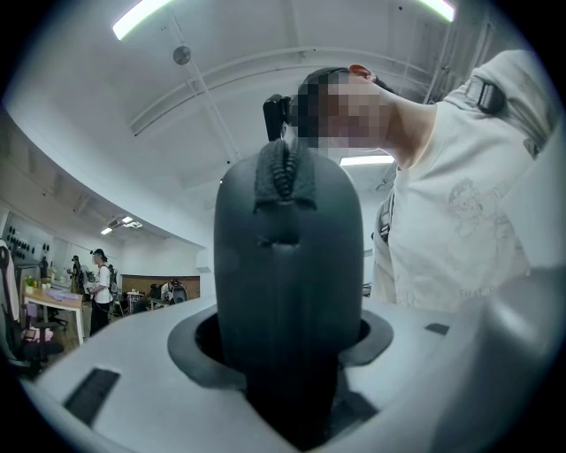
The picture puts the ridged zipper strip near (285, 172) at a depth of 0.05 m.
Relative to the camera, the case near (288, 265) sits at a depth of 0.05 m.
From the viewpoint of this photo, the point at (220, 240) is 0.06 m away.
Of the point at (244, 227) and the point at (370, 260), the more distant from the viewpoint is the point at (370, 260).
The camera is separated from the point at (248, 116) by 1.78 m.
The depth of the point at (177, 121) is 1.51 m.
